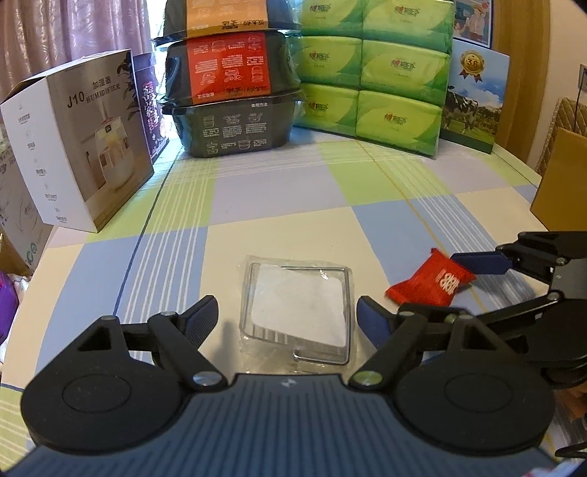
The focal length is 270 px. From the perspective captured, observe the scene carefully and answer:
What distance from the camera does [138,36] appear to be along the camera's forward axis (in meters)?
0.817

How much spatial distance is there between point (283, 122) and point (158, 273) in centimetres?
26.6

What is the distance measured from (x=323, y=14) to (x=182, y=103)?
0.248 m

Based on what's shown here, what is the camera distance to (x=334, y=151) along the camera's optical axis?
381 mm

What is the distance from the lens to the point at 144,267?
21.5cm

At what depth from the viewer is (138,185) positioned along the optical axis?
31.3cm

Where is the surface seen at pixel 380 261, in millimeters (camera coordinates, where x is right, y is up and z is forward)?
(76, -22, 219)

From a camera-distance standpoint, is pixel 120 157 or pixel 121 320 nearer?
pixel 121 320

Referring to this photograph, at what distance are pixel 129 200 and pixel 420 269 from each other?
321 mm

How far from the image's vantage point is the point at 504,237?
9.25 inches

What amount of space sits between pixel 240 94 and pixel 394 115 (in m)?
0.223

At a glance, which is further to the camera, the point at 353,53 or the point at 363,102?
the point at 363,102

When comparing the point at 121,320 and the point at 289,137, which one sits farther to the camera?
the point at 289,137

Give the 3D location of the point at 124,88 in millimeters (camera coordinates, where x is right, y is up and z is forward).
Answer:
(-191, 170, 245)

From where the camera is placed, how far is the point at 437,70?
0.288 m

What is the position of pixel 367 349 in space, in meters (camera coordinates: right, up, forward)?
(0.050, -0.074, 0.159)

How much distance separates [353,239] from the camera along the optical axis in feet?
0.788

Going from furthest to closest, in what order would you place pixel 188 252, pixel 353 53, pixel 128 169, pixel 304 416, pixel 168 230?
pixel 353 53 > pixel 128 169 > pixel 168 230 > pixel 188 252 > pixel 304 416

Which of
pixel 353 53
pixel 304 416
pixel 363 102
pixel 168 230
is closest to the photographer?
pixel 304 416

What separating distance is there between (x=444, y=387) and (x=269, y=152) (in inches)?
14.48

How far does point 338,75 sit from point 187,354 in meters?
0.420

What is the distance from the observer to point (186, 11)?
0.778 feet

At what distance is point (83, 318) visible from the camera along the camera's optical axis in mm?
171
